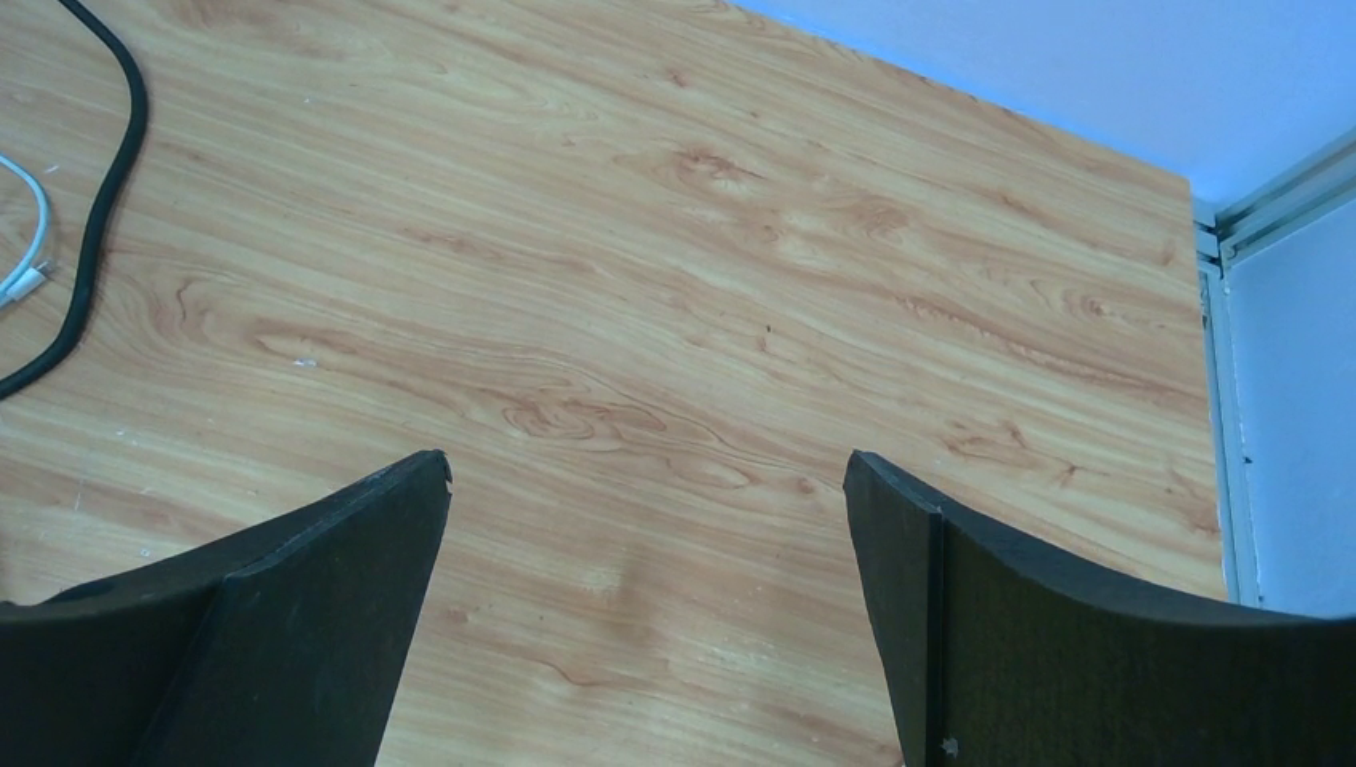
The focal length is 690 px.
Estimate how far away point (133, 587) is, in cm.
7.6
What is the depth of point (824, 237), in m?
0.428
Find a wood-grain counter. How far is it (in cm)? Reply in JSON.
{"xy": [720, 240], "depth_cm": 41.1}
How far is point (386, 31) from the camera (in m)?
0.416
